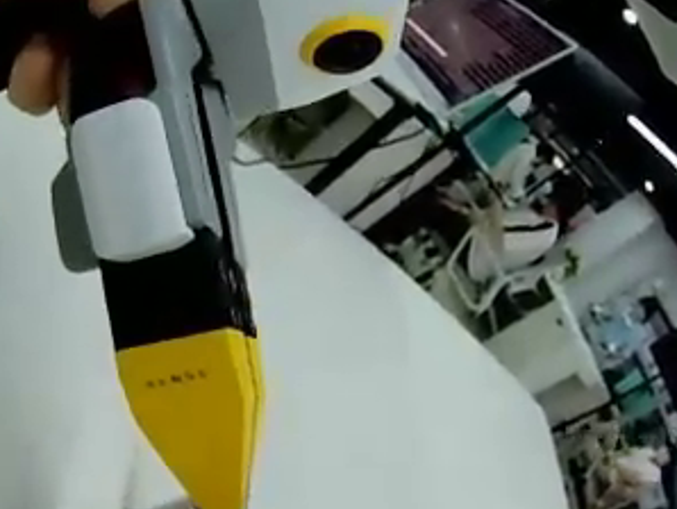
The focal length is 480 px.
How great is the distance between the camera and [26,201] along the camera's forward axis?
0.846 ft

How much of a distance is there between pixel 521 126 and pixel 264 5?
1.91m

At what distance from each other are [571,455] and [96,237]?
180.22 inches

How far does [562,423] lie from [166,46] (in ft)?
14.20

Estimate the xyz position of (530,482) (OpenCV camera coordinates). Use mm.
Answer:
(351, 367, 718)

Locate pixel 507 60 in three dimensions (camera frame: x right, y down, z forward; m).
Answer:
(0.257, -0.284, 0.635)

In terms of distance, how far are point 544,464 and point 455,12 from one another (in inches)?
33.48

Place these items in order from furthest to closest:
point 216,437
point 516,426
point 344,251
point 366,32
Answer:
point 516,426
point 344,251
point 366,32
point 216,437

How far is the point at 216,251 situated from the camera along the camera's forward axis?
9.8cm

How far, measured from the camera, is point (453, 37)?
0.72 metres

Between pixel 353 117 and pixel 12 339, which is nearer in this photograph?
pixel 12 339

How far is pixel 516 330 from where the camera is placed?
11.673 feet

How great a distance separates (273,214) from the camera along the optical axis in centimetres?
50.0

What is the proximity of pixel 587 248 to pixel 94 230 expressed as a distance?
6320 millimetres

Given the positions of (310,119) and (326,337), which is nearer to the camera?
(326,337)

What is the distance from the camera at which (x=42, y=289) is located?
234mm

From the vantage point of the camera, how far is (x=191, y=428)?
9.3cm

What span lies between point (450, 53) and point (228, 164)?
25.85 inches

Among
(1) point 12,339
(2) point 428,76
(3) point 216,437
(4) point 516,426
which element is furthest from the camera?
(4) point 516,426

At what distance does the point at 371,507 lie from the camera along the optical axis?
0.35 m

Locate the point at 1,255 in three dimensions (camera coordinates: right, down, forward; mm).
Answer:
(-186, -6, 222)

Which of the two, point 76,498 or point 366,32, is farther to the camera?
point 76,498

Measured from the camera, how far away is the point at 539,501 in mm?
721
